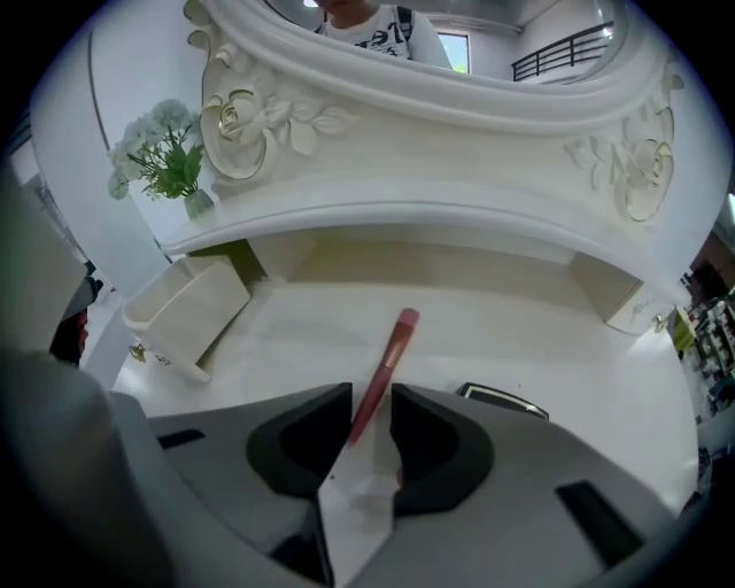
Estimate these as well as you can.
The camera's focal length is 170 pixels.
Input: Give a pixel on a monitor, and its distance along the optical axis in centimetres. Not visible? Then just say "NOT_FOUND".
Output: NOT_FOUND
Input: Is the surface at (302, 201) in excess of 9 centimeters from the lens?
Output: yep
Input: Find a black compact and give the pixel. Not visible? Then just say "NOT_FOUND".
Output: (501, 400)
Input: From where the camera stands, is the surface at (480, 363) or the surface at (431, 198) closer?
Output: the surface at (431, 198)
Input: 18 centimeters: is the thin red makeup pencil farther than that from the camera? Not visible? Then just say "NOT_FOUND".
Output: nope
